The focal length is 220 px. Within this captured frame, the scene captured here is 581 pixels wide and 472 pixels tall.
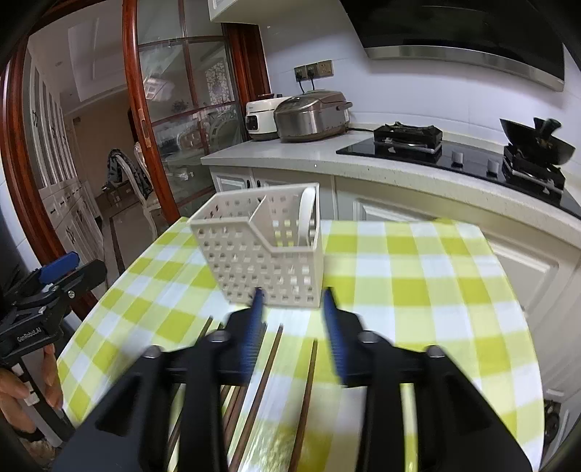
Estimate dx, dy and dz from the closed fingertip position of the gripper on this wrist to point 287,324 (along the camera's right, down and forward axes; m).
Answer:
(-0.007, 0.074, 0.151)

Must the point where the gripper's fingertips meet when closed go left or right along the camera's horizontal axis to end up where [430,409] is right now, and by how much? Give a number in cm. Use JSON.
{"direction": "right", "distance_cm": 3.8}

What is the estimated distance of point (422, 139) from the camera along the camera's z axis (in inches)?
21.40

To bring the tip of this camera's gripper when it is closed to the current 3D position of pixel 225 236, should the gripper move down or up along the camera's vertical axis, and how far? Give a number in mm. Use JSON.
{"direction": "up", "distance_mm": 41}

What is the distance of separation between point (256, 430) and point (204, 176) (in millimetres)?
1341

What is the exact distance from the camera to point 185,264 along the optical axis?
0.428 meters

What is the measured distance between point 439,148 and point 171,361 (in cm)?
81.2

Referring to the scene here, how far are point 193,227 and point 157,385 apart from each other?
0.719ft

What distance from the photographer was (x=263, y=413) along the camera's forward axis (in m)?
0.182

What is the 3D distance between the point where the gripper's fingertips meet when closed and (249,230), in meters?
0.123

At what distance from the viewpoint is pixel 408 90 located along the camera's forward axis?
729 mm

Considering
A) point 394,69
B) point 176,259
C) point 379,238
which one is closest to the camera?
point 379,238

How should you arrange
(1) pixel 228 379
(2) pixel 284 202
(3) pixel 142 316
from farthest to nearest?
1. (3) pixel 142 316
2. (2) pixel 284 202
3. (1) pixel 228 379

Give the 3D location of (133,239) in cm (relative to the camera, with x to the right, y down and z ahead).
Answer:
(-201.8, -0.9, 233.4)

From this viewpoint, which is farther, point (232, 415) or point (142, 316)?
point (142, 316)

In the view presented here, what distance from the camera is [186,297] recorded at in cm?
34.6

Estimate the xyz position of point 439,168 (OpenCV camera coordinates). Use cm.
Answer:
(34.8, -17.0, 42.6)

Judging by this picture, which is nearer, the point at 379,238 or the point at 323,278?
the point at 323,278

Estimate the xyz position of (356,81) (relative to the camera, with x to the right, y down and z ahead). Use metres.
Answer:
(0.314, -0.778, 0.863)

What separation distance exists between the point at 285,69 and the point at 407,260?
51.52 inches

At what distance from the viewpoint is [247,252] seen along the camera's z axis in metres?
0.252

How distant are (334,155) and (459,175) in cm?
34.2

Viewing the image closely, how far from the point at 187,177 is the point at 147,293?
0.991 m

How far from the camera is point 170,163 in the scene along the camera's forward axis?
3.481ft

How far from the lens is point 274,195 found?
0.288 m

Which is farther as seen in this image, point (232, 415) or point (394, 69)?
point (394, 69)

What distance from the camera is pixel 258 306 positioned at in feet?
0.320
